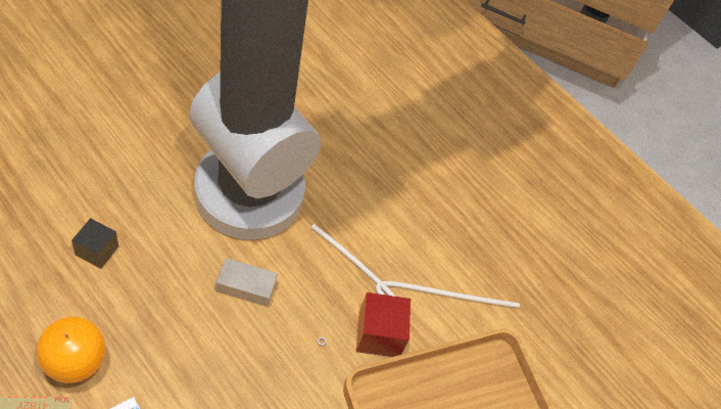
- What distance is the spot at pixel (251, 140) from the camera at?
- 88.2 centimeters
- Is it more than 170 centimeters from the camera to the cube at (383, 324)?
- No
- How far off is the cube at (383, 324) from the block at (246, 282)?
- 17.2 centimeters
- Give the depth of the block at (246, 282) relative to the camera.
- 95.8 centimeters
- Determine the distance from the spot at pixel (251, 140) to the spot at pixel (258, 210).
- 14.5 centimeters
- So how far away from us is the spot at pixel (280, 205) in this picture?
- 101.4 centimeters
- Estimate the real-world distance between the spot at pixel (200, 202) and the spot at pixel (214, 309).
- 13.7 centimeters
